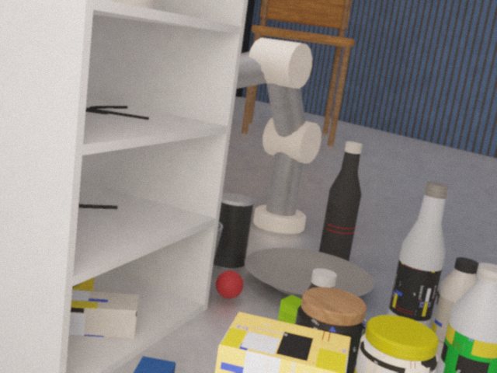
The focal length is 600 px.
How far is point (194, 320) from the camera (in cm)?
83.6
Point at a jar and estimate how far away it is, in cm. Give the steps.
Pixel: (397, 346)
Opposite edges: (360, 343), (438, 343)
Apparent span = 438 − 360 = 78 px
Real span ≈ 7.3 cm
Depth = focal length × real span ÷ apparent span = 600 × 7.3 ÷ 78 = 56.2 cm
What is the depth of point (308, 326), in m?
0.645
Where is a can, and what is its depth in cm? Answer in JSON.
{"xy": [234, 231], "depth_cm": 101.8}
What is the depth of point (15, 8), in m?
0.549
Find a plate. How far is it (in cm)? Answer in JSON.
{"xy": [300, 268], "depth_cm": 108.3}
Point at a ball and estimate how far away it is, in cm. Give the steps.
Pixel: (229, 284)
Opposite edges: (229, 270), (229, 298)
Apparent span = 298 − 270 = 28 px
Real span ≈ 4.2 cm
Depth = focal length × real span ÷ apparent span = 600 × 4.2 ÷ 28 = 90.0 cm
